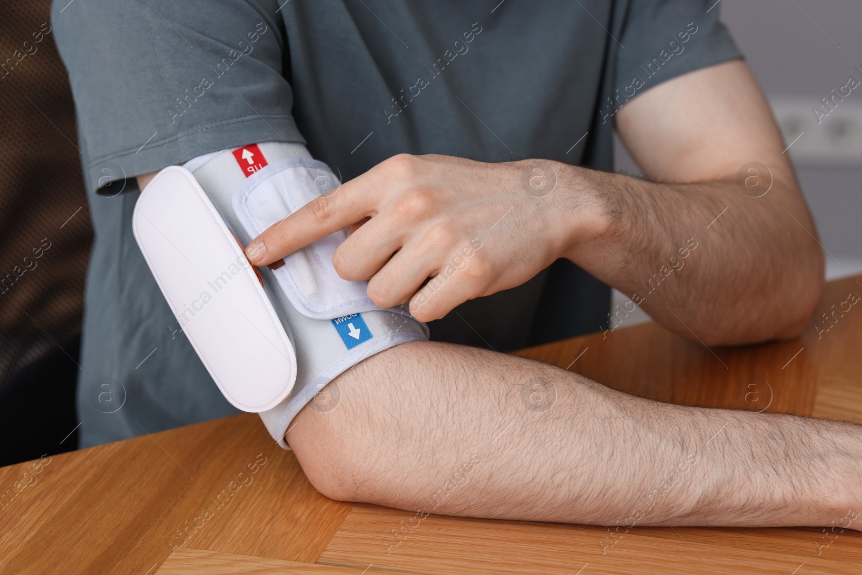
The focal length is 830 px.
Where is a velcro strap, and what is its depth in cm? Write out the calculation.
Location: (310, 260)
Edges: (265, 166), (340, 316)
Span in the image = √((340 - 265)² + (316 - 166)²) = 168 px
Real span ≈ 9.0 cm
Depth = focal length × real span / span in the image = 830 × 9.0 / 168 = 44.5 cm
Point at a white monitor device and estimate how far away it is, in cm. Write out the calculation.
Location: (215, 292)
Edges: (153, 178), (275, 404)
Span in the image = √((275 - 153)² + (404 - 178)²) = 257 px
Real span ≈ 13.5 cm
Depth = focal length × real span / span in the image = 830 × 13.5 / 257 = 43.6 cm
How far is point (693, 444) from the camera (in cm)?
42.8
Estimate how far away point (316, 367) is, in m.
0.426
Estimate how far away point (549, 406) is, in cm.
43.2
